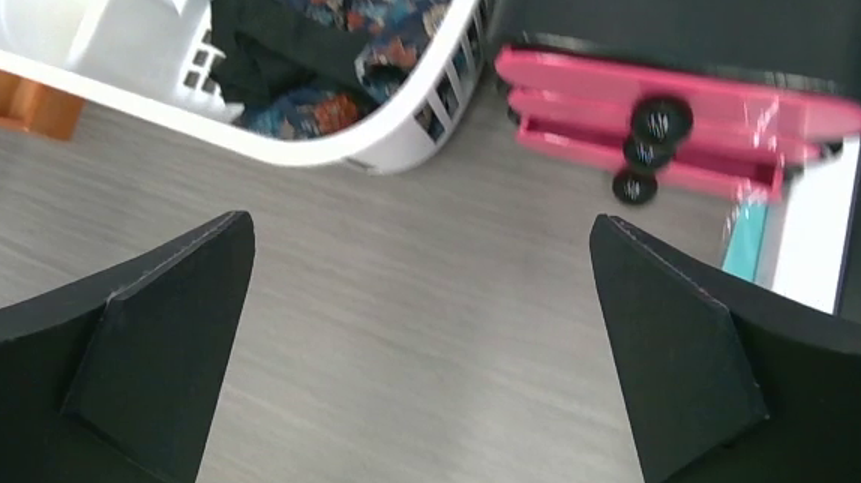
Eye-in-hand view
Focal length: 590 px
How far does the hand have to reach forward to get level with the white basket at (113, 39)?
[1] 11.7 inches [2] 53.0 inches [3] 5.5 inches [4] 24.9 inches
Answer:
1
How far in front of the end effector tip, along its axis, is the black fabric at (279, 51)?
[1] 31.8 inches [2] 10.9 inches [3] 18.6 inches
Answer:
2
Can you see if the black fabric at (279, 51) is left of the fingertips?
[1] Yes [2] No
Answer:
1
In which direction and by how much should the end effector translate sideways to align with the white basket?
[1] left 10.2 inches [2] right 10.2 inches
Answer:
1
